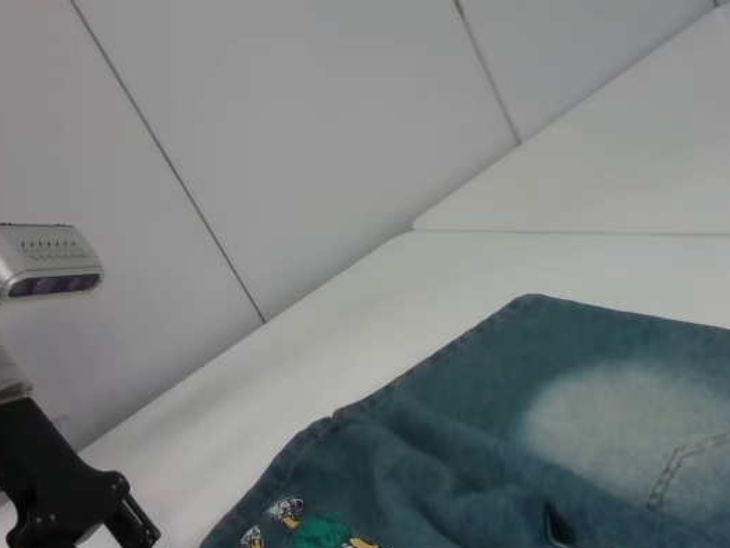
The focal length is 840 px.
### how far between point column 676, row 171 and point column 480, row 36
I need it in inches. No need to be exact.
~14 inches

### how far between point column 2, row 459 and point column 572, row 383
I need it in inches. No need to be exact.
~13 inches

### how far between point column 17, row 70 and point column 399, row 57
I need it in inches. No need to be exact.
~16 inches

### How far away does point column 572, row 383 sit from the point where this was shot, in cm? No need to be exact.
~51 centimetres

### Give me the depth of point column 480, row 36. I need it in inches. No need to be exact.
~39 inches

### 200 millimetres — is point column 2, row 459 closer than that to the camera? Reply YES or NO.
NO

